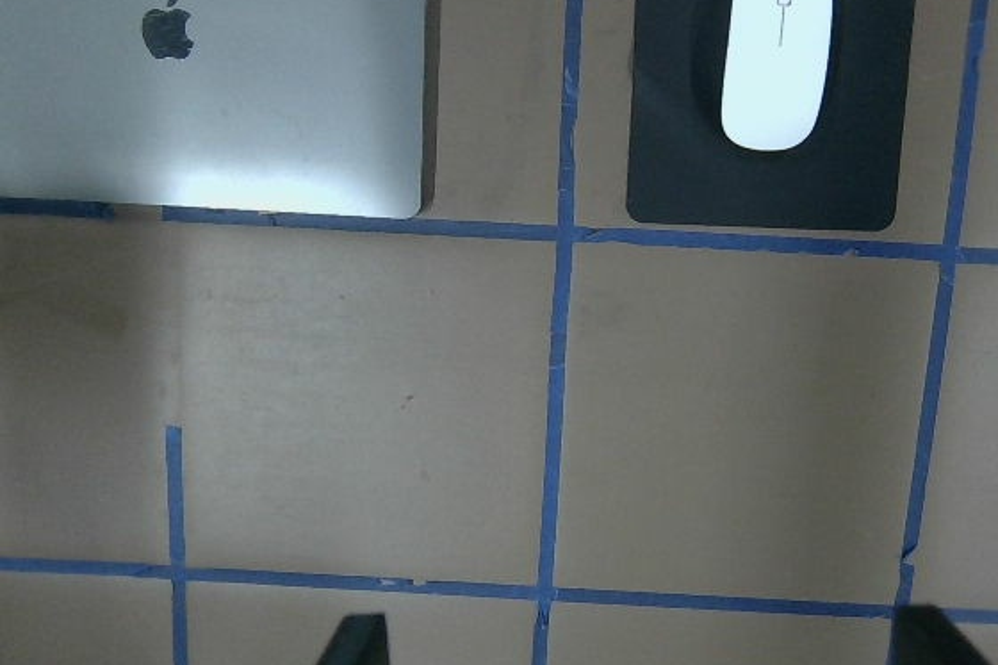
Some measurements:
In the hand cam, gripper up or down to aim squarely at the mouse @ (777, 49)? up
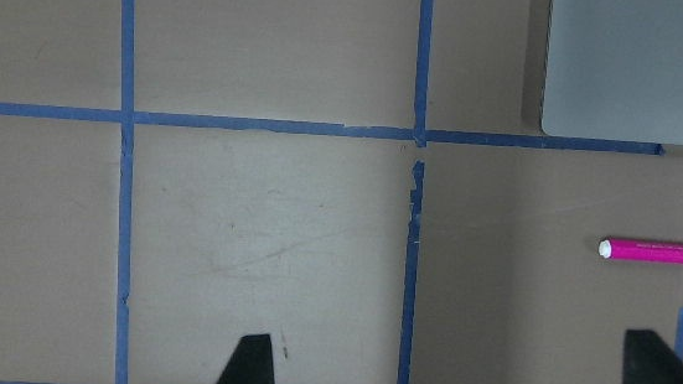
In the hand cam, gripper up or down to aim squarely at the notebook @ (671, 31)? up
